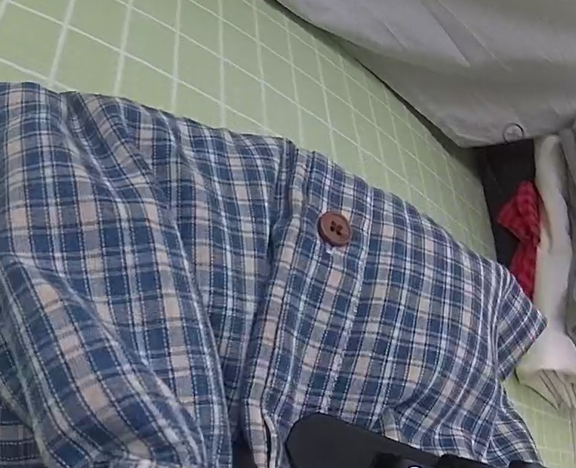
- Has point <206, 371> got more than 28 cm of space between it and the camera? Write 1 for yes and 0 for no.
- 0
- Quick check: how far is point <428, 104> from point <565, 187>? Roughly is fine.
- ~19 cm
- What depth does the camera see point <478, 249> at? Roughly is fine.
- ~63 cm
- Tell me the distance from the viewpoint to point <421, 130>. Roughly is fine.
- ~63 cm
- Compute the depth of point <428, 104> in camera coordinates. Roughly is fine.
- ~62 cm
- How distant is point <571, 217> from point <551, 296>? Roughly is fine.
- ~10 cm
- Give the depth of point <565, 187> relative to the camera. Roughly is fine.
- ~61 cm
